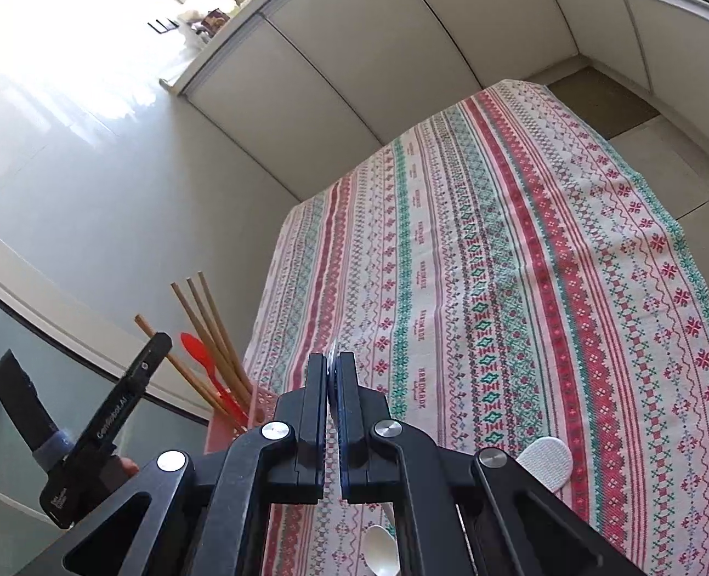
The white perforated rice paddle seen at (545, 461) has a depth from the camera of 20 cm.
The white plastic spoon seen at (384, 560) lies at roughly 22 cm from the camera.
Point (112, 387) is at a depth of 42 cm.
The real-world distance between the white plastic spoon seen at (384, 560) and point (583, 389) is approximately 22 cm.
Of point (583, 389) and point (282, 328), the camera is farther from point (282, 328).
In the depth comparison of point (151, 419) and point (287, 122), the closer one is point (151, 419).
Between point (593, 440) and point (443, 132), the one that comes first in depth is point (593, 440).
